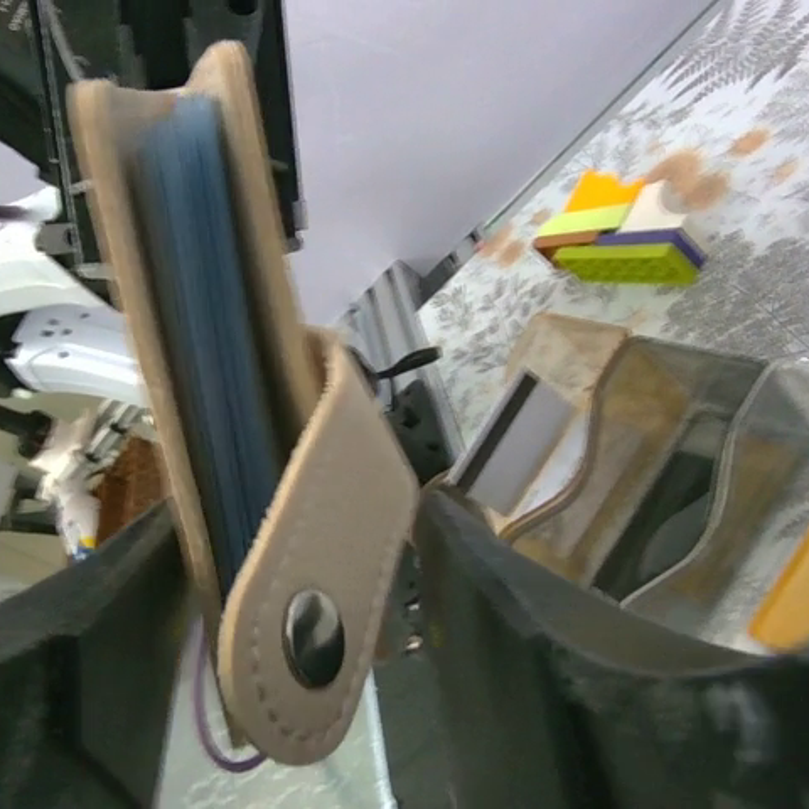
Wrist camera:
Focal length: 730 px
### Relative to the gripper, how far over to the left or right is the tan wallet near <334, 531>? Answer in a sentence.
With respect to the gripper tips, the lateral displacement of the tan wallet near <334, 531> is 0.5 cm right.

